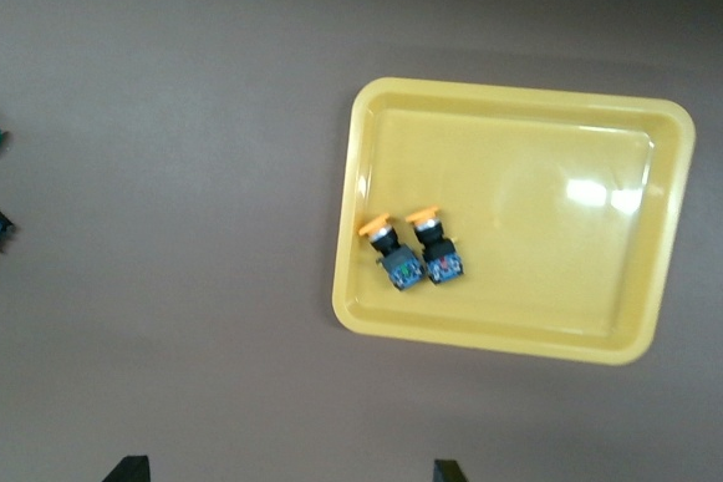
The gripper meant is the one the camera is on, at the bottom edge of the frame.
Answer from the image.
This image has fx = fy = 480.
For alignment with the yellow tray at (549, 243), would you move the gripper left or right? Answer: right
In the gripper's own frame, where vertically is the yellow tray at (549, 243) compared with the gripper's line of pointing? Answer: 73 mm up
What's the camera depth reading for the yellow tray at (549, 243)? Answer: 517 mm
